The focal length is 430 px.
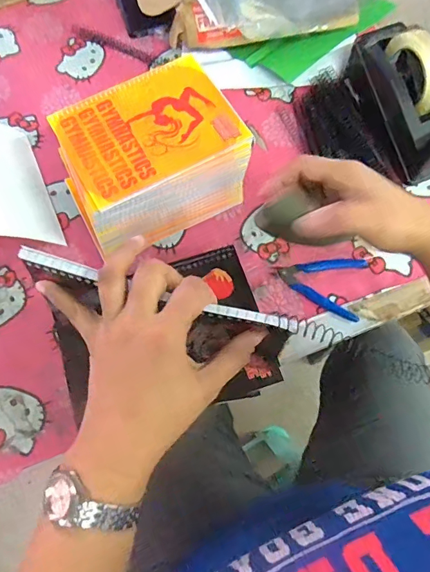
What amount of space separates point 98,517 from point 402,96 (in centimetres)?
58.5

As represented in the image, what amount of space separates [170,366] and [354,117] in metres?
0.509

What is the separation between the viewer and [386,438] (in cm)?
59.5

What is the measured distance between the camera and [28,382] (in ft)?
1.700

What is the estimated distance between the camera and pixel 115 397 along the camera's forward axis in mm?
268

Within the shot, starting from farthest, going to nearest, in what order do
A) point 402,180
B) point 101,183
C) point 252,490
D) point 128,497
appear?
1. point 402,180
2. point 252,490
3. point 101,183
4. point 128,497

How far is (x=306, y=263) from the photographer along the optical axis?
0.565 metres

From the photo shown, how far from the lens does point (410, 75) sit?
555 millimetres

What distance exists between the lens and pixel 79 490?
25.3cm

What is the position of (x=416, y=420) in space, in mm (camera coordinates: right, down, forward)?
(275, 184, 592)

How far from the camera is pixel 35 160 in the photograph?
0.609m

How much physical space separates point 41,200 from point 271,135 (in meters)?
0.340

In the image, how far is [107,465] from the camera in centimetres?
26.0

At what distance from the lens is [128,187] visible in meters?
0.482

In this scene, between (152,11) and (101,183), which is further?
(152,11)

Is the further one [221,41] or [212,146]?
[221,41]

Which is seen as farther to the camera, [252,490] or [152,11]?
[152,11]

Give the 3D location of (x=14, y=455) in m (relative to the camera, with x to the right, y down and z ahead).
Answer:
(-0.228, 0.194, 0.494)

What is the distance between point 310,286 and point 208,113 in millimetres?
247

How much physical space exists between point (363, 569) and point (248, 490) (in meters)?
0.321

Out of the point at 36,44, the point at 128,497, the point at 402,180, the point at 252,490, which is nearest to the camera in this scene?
the point at 128,497

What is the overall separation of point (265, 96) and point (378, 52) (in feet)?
0.544

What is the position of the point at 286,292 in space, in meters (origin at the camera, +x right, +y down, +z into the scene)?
(0.093, 0.009, 0.561)
